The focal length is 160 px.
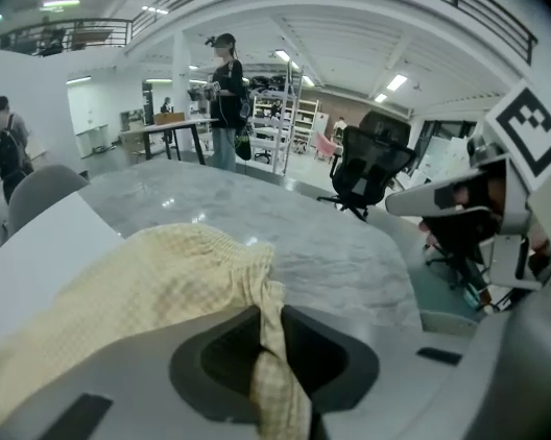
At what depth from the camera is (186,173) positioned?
31.1cm

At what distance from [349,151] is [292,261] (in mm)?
1227

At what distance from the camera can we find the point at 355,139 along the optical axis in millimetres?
989

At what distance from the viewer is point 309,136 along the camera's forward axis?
5210 mm

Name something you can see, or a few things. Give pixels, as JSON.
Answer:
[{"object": "pants", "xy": [142, 283]}]

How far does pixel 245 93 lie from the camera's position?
1.237 metres

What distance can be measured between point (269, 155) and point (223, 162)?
7.805 feet

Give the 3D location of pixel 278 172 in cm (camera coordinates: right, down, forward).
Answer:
(5.0, -85.4, 277.9)

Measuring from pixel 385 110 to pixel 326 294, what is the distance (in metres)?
7.070

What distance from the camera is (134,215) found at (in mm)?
184

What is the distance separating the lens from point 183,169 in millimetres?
327

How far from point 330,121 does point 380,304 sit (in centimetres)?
671.4

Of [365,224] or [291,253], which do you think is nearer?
[291,253]

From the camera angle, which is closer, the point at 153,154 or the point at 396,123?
the point at 396,123

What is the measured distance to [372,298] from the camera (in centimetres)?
14.8

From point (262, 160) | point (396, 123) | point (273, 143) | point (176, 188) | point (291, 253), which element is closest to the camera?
point (291, 253)

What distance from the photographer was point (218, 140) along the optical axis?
1465mm

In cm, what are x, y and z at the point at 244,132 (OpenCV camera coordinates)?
(-31.1, -90.4, 150.4)
